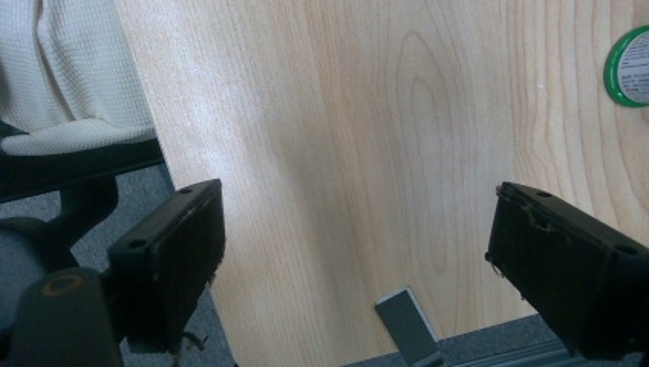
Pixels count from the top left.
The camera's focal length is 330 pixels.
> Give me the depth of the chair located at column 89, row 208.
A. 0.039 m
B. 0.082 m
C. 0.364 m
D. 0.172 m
C
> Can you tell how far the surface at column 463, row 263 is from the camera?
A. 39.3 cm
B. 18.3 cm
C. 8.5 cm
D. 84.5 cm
B
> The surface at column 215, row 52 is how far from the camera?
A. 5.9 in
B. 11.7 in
A
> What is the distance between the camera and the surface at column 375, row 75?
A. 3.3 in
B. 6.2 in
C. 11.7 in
B
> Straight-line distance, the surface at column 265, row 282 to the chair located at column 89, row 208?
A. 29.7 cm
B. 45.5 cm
A
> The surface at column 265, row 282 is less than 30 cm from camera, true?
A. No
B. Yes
B
